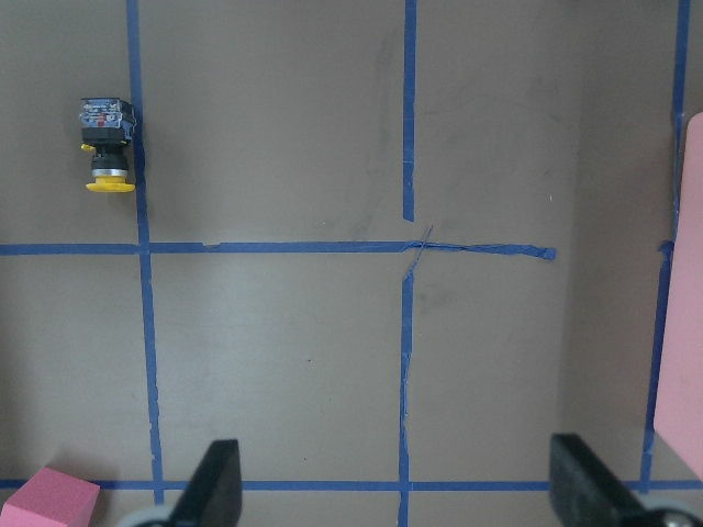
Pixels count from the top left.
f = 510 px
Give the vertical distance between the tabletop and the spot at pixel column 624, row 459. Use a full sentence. Measured up from the tabletop, the spot at pixel column 624, row 459 is at 0 mm.
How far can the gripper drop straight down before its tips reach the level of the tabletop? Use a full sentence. To bring its tips level with the tabletop, the hand must descend 313 mm.
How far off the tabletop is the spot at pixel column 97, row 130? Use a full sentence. Relative to the tabletop, the height of the spot at pixel column 97, row 130 is 31 mm.
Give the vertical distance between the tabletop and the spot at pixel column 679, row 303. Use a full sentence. Relative to the tabletop, the height of the spot at pixel column 679, row 303 is 20 mm.
